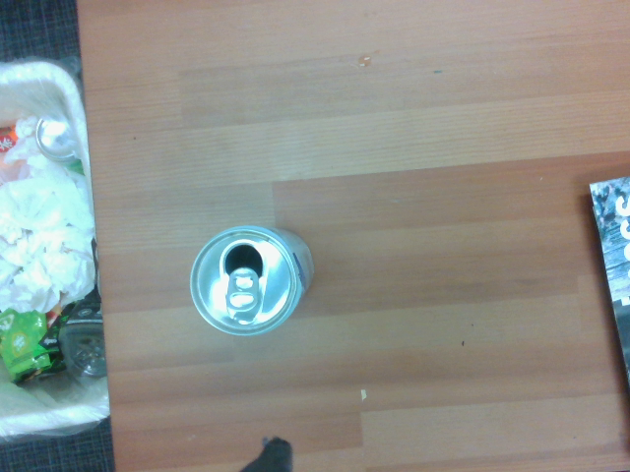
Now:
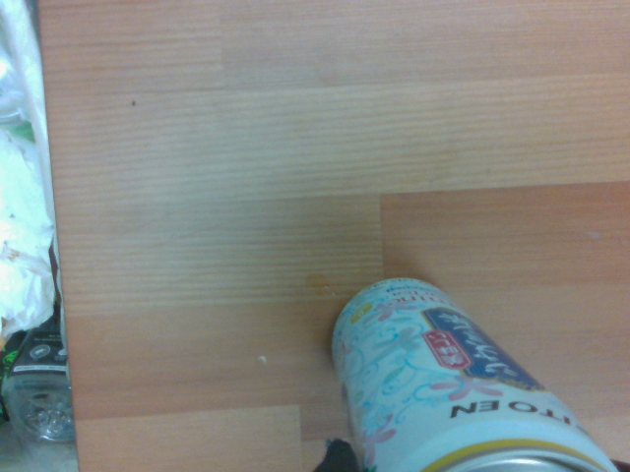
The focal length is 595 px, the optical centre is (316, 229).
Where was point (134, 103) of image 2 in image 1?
[135, 138]
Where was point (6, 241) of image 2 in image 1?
[63, 242]
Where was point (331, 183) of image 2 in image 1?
[243, 177]
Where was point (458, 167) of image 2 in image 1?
[314, 166]
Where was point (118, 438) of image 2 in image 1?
[128, 324]
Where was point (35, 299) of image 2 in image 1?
[82, 275]
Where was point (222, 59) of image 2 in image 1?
[182, 112]
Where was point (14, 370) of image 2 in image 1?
[67, 323]
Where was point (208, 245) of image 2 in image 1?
[176, 213]
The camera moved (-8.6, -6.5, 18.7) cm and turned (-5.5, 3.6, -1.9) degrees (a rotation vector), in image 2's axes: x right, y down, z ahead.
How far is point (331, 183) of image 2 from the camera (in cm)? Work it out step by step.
Same point in image 1: (243, 177)
Lens distortion: small
Without the rotation = (243, 177) rotated by (5.5, -3.6, 1.9) degrees = (206, 115)
Parallax in x = 206 - 331 = -125 px
Pixels from centre = 206 - 316 = -110 px
Depth = (focal length * move right - pixels from centre * move ahead) / parallax = (595 * (-8.6) - (-110) * 18.7) / (-125) = (-5117 - (-2057)) / (-125) = -3060 / (-125) = 24.5 cm
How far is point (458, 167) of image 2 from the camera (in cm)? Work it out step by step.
Same point in image 1: (314, 166)
Lens distortion: small
Without the rotation = (314, 166) rotated by (5.5, -3.6, 1.9) degrees = (279, 107)
Parallax in x = 279 - 458 = -179 px
Pixels from centre = 279 - 316 = -37 px
Depth = (focal length * move right - pixels from centre * move ahead) / parallax = (595 * (-8.6) - (-37) * 18.7) / (-179) = (-5117 - (-691.9)) / (-179) = -4425.1 / (-179) = 24.7 cm
